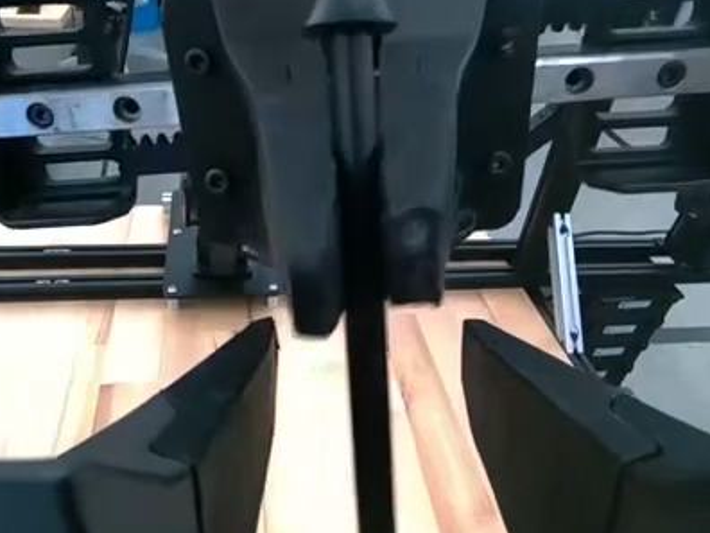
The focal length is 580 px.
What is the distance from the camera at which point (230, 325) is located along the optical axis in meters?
0.603

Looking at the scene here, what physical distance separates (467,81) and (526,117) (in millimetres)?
15

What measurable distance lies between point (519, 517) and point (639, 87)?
0.334 feet

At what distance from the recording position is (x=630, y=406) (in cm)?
7.4

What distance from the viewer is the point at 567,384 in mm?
79

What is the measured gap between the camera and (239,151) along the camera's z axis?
12.0 centimetres

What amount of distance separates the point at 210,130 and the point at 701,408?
6.641 ft

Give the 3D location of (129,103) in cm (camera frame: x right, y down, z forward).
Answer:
(-5.1, -3.7, 12.9)

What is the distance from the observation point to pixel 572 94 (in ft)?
0.444

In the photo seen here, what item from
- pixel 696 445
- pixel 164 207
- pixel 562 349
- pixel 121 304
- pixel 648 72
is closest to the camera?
pixel 696 445

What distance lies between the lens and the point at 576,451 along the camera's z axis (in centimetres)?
7.0

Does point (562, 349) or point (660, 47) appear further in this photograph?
point (562, 349)

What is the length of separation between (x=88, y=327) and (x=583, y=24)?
55.6cm

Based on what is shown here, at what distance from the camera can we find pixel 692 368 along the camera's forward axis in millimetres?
1919

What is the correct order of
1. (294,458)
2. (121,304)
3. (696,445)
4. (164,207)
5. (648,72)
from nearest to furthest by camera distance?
(696,445) → (648,72) → (294,458) → (121,304) → (164,207)

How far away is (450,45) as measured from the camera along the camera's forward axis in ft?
0.320

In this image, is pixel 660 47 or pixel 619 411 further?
pixel 660 47

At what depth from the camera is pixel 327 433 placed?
1.696 feet

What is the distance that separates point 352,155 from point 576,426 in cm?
4.3

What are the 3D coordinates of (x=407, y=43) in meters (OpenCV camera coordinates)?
(0.009, -0.037, 0.097)

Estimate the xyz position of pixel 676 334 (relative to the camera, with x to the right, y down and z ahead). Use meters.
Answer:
(1.097, 0.231, 2.051)

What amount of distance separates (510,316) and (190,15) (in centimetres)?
61.6

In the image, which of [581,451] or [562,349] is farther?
[562,349]
